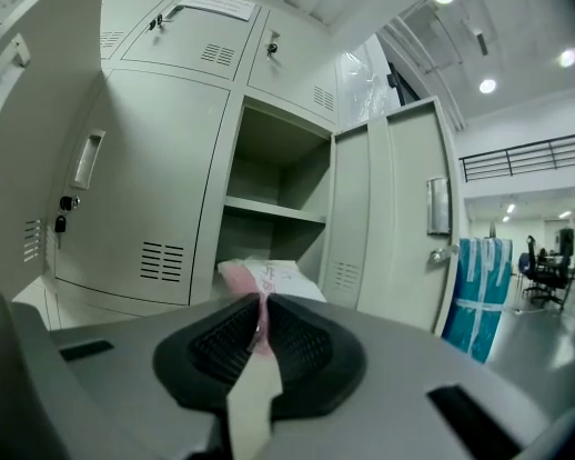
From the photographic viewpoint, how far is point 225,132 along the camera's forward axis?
260mm

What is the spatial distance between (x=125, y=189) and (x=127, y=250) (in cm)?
9.9

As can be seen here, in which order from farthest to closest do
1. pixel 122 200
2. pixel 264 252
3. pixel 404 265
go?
pixel 264 252, pixel 404 265, pixel 122 200

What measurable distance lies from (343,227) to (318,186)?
0.190 meters

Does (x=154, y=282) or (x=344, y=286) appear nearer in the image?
(x=154, y=282)

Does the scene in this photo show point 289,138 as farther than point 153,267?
Yes

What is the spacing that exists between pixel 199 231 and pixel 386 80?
8.470 feet

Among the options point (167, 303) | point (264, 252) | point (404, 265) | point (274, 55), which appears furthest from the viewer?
point (264, 252)

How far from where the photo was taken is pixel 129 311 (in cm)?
19.6

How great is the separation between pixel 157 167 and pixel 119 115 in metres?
0.131

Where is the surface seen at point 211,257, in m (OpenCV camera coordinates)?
(-0.126, 0.048, 0.264)

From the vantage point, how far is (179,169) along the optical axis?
0.746ft

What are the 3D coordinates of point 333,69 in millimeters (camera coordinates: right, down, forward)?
(169, -507, 399)

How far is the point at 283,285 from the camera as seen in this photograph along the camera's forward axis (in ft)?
0.447

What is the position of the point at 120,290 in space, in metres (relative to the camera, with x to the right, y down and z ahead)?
(-0.265, 0.109, 0.189)

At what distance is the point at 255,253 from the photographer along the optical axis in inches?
28.77

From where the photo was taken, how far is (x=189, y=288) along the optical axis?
24.7 cm

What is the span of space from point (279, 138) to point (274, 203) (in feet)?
1.141

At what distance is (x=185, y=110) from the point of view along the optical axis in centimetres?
22.0

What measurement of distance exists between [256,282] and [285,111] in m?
0.361

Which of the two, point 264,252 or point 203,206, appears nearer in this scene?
point 203,206

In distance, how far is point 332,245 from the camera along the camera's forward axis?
0.384m

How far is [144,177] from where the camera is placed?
0.200 m
